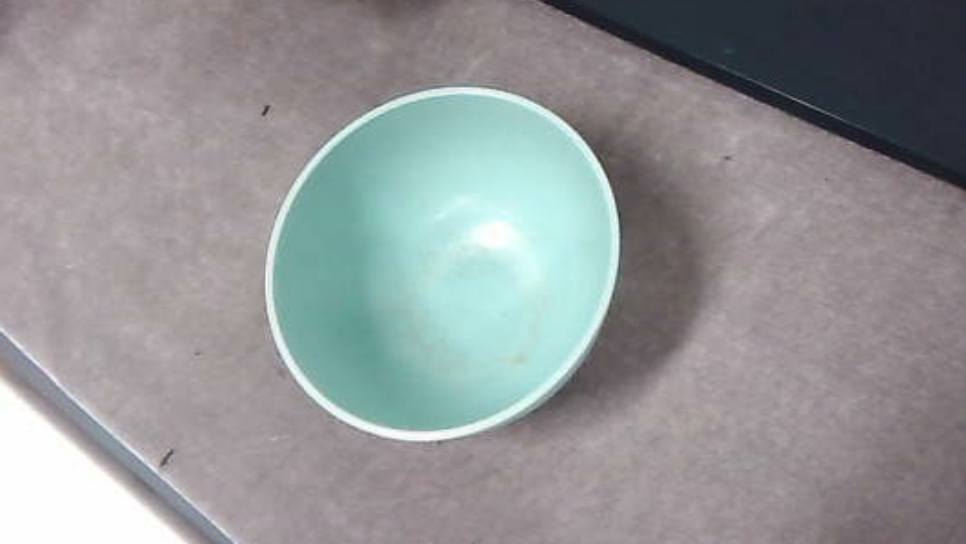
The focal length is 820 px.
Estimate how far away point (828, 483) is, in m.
0.27
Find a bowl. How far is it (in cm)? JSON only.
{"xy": [444, 264], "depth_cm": 31.9}
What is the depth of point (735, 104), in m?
0.30
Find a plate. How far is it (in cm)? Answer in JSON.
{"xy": [835, 37], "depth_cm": 29.4}
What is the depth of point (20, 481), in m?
0.36
